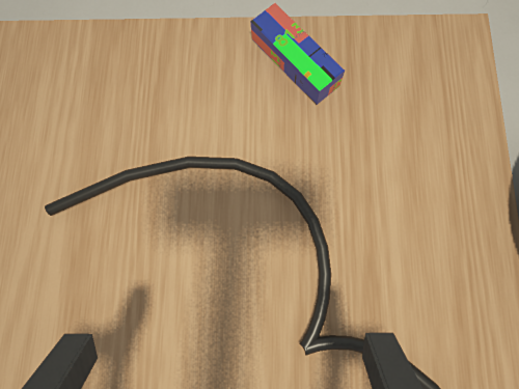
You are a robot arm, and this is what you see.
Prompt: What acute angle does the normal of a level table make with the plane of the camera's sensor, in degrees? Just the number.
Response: 76

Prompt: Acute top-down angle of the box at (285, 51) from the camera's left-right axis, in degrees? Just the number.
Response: 50

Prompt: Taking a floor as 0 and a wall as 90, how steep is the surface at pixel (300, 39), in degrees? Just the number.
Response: 0

